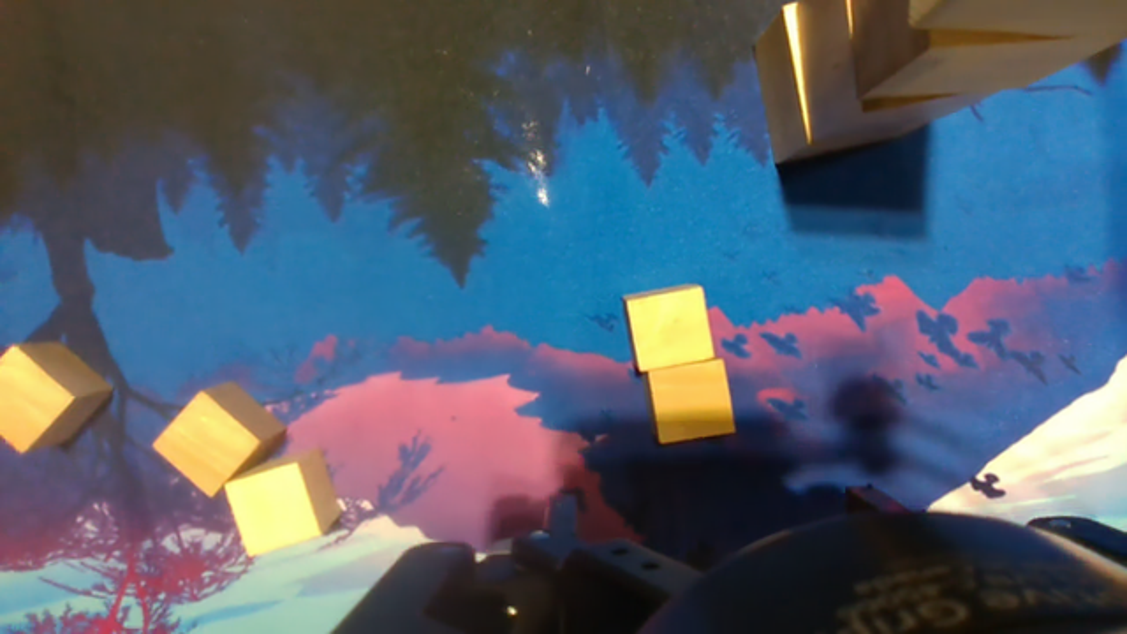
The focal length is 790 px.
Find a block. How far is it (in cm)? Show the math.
Position in the image: (57, 393)
Edge pixels: (56, 344), (56, 444)
Size in pixels = 444 - 344 = 100 px
True size ≈ 4.0 cm
Distance = focal length · true size / size in pixels = 790 · 4.0 / 100 = 31.6 cm
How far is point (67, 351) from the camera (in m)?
0.33
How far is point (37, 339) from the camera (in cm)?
33.0
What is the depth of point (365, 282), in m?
0.33
